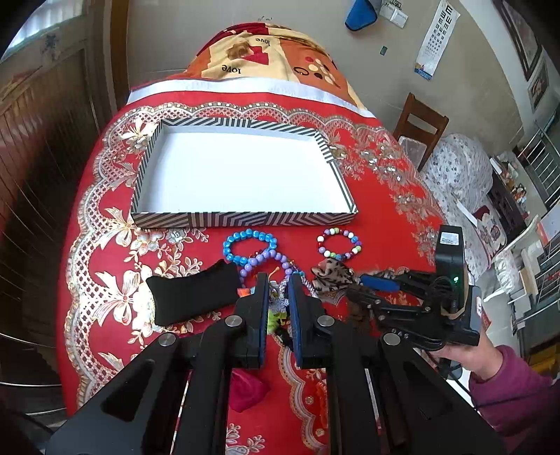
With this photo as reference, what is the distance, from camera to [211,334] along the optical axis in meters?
0.067

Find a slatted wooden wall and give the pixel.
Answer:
(42, 147)

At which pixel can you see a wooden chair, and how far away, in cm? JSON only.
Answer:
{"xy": [420, 128], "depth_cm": 95.9}

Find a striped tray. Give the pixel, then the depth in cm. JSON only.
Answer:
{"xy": [242, 219], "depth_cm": 27.7}

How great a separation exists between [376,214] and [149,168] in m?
0.414

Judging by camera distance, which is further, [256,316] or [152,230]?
[152,230]

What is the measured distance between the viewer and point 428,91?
2.695 feet

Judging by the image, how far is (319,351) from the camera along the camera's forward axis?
67 mm

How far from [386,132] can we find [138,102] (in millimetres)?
696

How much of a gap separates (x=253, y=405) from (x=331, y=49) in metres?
1.045

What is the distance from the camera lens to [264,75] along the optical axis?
44.5cm

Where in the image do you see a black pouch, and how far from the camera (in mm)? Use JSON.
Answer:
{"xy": [194, 296], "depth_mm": 206}

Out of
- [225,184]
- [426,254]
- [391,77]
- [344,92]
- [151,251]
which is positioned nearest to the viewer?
[151,251]

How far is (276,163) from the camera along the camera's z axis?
38.3cm

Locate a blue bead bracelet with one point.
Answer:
[250, 245]

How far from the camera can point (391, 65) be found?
0.694 metres

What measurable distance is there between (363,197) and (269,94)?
324 millimetres

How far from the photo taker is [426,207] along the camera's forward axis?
0.467m

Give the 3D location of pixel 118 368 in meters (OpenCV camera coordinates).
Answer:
(-0.180, 0.158, 0.155)

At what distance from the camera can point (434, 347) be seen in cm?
14.8

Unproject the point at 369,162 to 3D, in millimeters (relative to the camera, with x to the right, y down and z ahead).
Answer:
(230, -167, 488)

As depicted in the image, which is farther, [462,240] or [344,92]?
[344,92]
